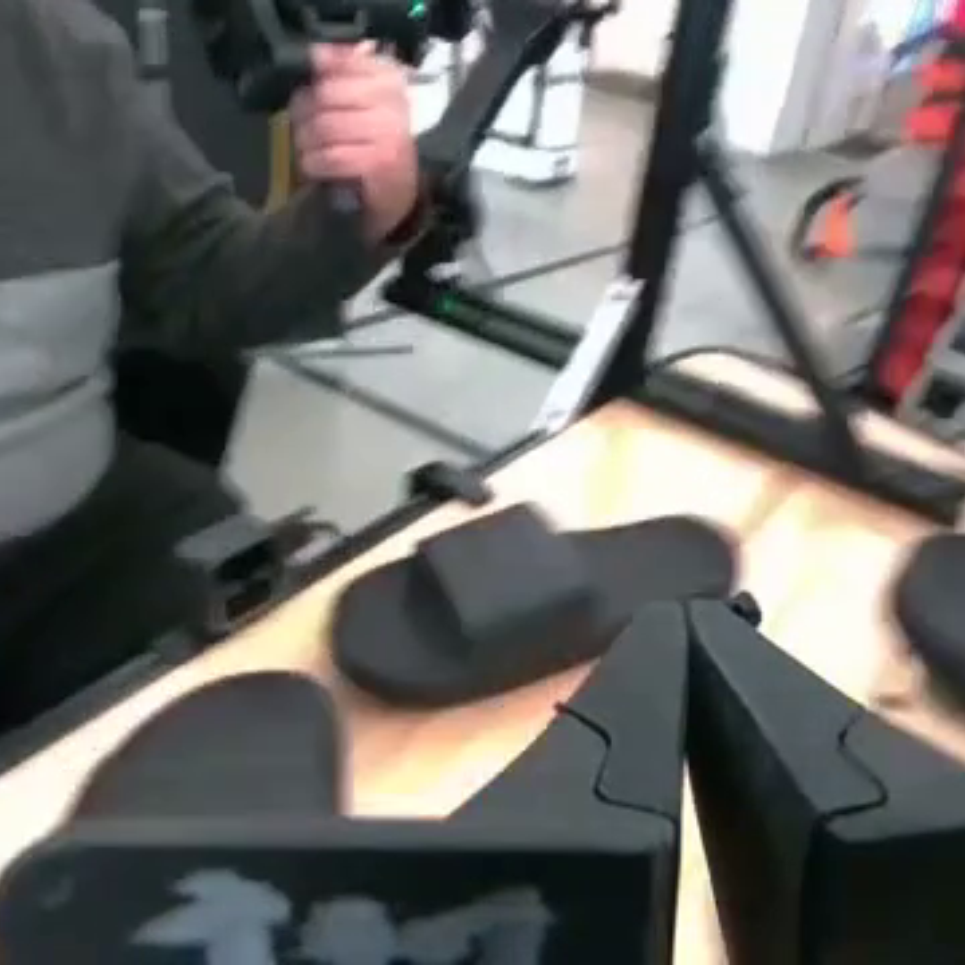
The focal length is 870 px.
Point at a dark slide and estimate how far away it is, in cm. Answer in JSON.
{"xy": [502, 604], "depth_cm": 43.3}
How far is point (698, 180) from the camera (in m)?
0.677
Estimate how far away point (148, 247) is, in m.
0.650
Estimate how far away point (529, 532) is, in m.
0.477
